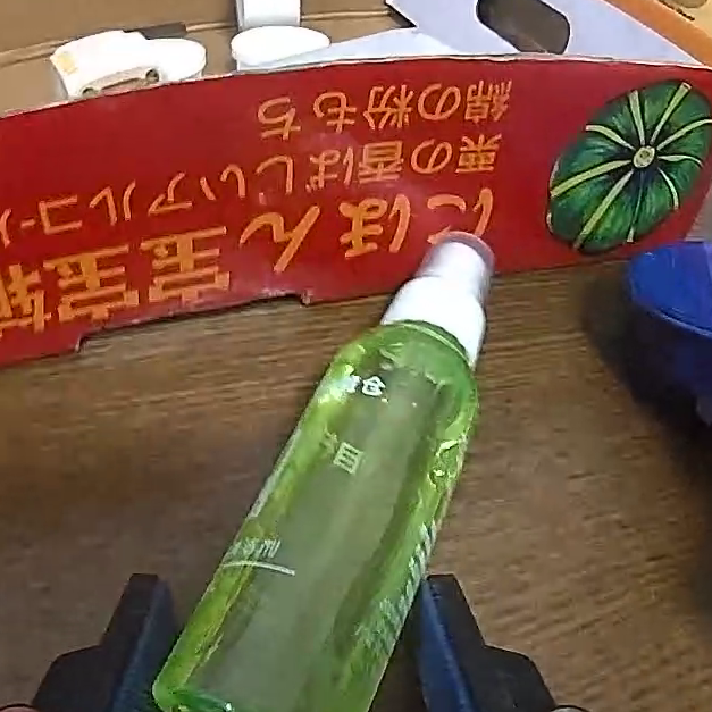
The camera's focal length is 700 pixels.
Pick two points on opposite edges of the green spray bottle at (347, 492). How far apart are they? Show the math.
Physical span ≈ 2.9 cm
Edges: (278, 458), (434, 535)
Span in the image = sqrt((434 - 278)^2 + (535 - 458)^2) = 174 px
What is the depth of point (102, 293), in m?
0.157
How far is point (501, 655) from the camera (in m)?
0.092
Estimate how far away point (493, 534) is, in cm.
14.0
